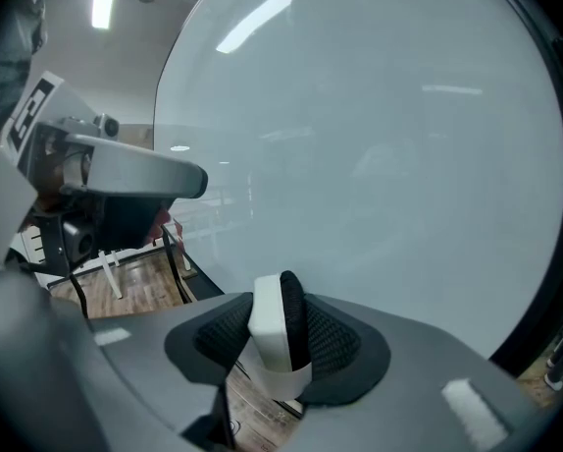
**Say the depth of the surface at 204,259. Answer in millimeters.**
297 millimetres

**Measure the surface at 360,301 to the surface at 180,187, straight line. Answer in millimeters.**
153 millimetres

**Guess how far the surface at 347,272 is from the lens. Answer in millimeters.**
104 millimetres

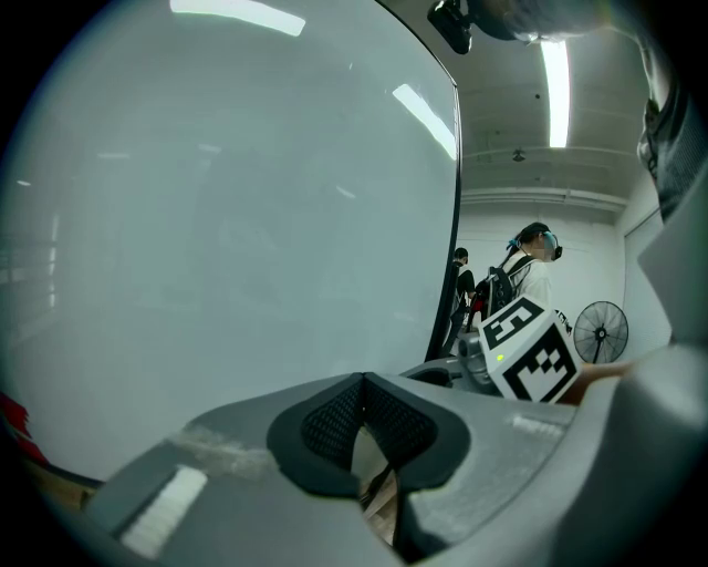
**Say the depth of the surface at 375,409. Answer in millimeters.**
82 millimetres

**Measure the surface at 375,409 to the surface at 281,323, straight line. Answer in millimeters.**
106 millimetres

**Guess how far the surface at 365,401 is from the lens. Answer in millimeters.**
91 millimetres

